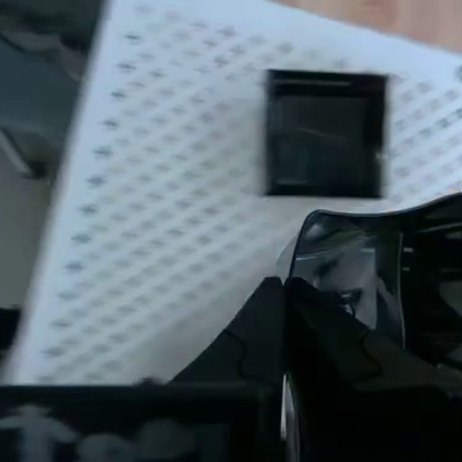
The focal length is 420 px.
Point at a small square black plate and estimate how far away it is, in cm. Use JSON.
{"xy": [325, 104], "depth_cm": 21.6}
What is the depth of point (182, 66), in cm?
22.5
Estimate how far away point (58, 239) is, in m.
0.224
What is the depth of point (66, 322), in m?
0.225
